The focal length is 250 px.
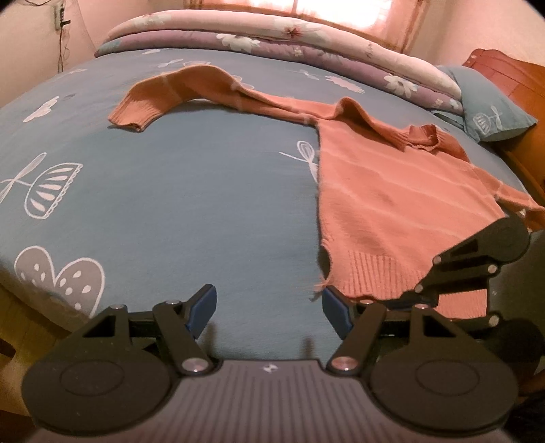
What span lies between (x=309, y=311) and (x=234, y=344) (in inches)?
2.63

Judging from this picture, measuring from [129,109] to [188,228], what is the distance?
0.265 m

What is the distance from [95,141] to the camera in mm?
305

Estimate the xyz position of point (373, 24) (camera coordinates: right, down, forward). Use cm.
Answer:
(96.9, -189.5, 162.5)

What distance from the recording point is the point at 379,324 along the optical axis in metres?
0.082

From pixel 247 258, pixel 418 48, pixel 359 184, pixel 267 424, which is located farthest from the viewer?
pixel 418 48

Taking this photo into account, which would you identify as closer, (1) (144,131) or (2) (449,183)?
(1) (144,131)

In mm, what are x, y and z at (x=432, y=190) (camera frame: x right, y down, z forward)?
(279, -66, 365)

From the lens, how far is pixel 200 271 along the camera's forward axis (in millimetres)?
208

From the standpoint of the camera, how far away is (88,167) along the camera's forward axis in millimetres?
267

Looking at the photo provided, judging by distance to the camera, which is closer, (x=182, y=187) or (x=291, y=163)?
(x=182, y=187)

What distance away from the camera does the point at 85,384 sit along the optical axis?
41 mm

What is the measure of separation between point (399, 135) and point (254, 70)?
0.485m

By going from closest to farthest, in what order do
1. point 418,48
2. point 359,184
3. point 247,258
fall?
1. point 247,258
2. point 359,184
3. point 418,48

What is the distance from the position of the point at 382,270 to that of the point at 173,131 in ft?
1.104

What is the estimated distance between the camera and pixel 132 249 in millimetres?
208

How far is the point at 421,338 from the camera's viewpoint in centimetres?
6.5

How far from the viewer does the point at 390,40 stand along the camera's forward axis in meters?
1.695

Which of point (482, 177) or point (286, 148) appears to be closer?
point (286, 148)

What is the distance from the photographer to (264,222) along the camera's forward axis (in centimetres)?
25.6

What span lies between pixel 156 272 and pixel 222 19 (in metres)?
1.083

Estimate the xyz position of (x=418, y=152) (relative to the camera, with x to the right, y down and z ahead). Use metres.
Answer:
(0.323, -0.165, 0.465)

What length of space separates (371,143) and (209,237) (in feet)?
1.181
